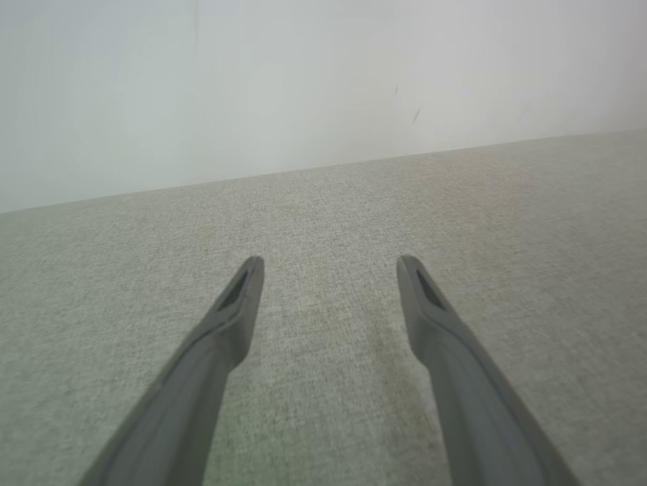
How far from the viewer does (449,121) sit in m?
0.481

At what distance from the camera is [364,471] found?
8.6 centimetres

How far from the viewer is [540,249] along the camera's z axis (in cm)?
15.9

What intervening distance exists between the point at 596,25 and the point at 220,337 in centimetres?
66.1

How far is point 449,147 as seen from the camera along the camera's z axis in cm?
50.0

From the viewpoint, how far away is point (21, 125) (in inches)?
14.38

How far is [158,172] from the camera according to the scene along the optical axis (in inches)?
16.73

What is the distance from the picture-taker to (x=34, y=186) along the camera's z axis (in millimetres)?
398

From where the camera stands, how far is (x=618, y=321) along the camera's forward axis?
120 millimetres

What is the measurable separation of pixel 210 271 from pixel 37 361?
0.251 ft

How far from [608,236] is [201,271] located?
21.4 centimetres

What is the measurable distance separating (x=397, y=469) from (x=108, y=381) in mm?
103

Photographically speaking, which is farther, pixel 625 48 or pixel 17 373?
pixel 625 48

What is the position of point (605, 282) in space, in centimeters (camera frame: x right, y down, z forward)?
(12.6, 1.7, 13.8)

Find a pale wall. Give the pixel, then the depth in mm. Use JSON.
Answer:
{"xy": [299, 81], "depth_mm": 411}

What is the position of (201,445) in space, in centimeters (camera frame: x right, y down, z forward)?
(-2.5, 4.1, 6.3)

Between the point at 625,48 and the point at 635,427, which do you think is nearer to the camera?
the point at 635,427

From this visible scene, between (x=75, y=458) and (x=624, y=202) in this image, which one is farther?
(x=624, y=202)
